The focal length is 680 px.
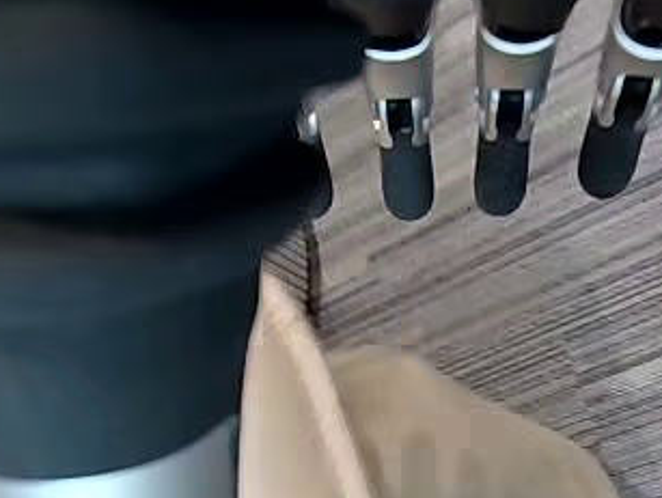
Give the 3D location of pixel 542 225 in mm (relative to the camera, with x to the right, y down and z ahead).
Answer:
(208, -23, 667)

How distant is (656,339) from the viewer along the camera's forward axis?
1.878 ft

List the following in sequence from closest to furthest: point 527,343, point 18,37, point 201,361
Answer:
point 18,37
point 201,361
point 527,343

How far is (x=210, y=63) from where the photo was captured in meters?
0.05

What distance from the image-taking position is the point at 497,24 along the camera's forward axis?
0.456 feet

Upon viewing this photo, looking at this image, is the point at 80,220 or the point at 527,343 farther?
the point at 527,343

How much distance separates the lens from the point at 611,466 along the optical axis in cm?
55.3

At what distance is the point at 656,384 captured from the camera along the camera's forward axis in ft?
1.83

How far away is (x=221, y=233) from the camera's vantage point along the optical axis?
0.06m

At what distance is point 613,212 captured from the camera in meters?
0.64

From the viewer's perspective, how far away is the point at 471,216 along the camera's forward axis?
711mm

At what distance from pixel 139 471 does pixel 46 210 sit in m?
0.03

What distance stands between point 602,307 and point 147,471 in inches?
23.55

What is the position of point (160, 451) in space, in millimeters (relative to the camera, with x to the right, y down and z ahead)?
(-19, 22, 73)

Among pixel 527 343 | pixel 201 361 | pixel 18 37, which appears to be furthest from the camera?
pixel 527 343

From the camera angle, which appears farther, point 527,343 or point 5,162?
point 527,343

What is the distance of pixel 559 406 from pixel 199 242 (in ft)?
1.95

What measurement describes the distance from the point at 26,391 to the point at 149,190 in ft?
0.08

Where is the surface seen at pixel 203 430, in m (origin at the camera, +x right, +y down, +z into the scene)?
(-0.014, 0.020, 0.075)

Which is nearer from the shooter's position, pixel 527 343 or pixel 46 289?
pixel 46 289

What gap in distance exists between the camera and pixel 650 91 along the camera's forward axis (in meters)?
0.15

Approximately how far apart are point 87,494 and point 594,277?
612 mm
